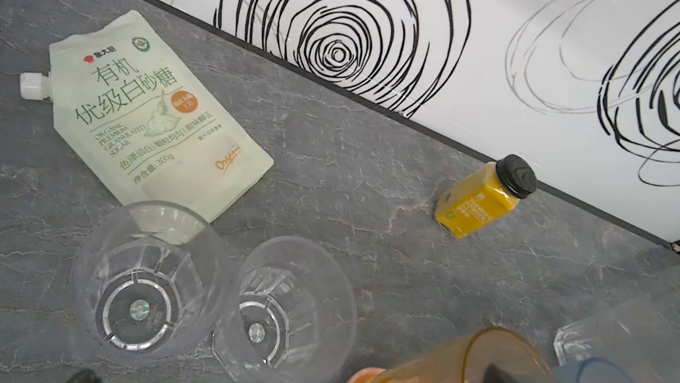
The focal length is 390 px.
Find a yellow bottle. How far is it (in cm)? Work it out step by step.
Pixel: (481, 199)
Edges: (444, 225), (529, 166)
Size in pixels = sqrt((529 - 444)^2 + (225 - 166)^2) = 103 px
True size ≈ 10.7 cm
Distance from the camera = focal length * true size / size in pixels = 390 * 10.7 / 103 = 40.5 cm
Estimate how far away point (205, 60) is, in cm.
43.3
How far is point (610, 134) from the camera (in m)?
0.569
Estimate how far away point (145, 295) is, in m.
0.290
